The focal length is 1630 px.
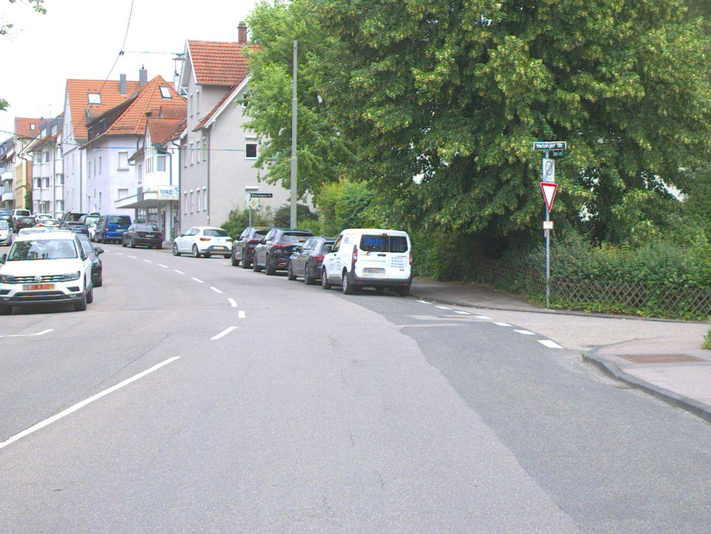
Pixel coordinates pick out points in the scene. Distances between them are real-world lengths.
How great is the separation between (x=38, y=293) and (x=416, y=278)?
1291cm

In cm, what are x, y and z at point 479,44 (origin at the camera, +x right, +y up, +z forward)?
(323, 573, 4214)

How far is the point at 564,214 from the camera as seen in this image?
40.7 m

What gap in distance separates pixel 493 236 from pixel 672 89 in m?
6.81

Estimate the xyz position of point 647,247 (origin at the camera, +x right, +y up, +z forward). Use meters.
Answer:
(7.63, 0.51, 42.45)

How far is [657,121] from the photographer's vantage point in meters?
44.1

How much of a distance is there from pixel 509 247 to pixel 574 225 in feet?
15.4

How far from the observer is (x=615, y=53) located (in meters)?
42.4

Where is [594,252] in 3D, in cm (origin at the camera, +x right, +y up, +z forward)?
(601, 36, 4078)

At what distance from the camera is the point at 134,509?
9121 mm

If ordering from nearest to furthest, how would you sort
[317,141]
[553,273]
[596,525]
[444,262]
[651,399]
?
[596,525] < [651,399] < [553,273] < [444,262] < [317,141]

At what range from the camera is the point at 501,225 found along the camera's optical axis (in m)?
43.1

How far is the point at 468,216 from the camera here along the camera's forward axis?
1698 inches

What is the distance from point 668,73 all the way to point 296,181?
37.5m

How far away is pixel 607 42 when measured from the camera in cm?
4239

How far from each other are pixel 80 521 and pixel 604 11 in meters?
34.8

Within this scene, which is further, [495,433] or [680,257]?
[680,257]

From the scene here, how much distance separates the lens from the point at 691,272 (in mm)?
39533

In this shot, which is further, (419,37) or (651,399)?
(419,37)

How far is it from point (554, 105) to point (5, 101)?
15.0 m

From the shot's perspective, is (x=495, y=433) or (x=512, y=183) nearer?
(x=495, y=433)

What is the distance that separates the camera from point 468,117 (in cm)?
4537

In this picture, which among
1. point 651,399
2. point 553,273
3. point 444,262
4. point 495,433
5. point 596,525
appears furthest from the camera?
point 444,262
